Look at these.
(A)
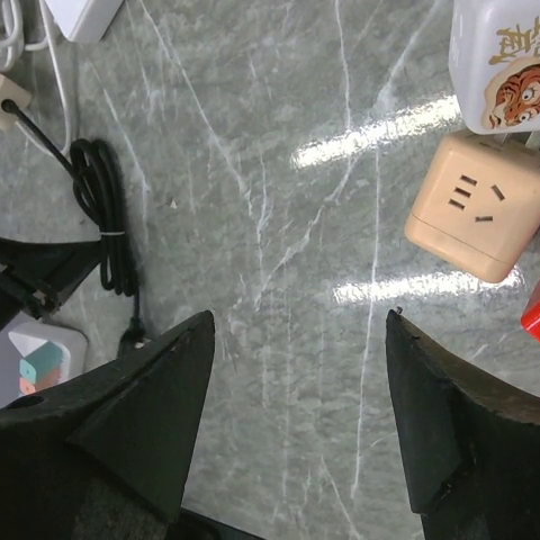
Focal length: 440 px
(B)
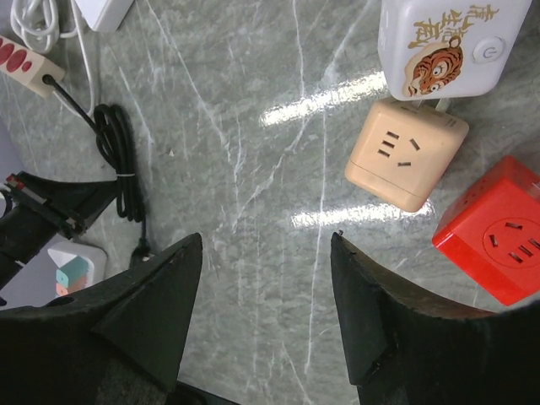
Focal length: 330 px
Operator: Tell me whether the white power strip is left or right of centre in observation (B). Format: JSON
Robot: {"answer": "left"}
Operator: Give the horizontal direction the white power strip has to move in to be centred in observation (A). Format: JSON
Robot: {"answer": "right"}
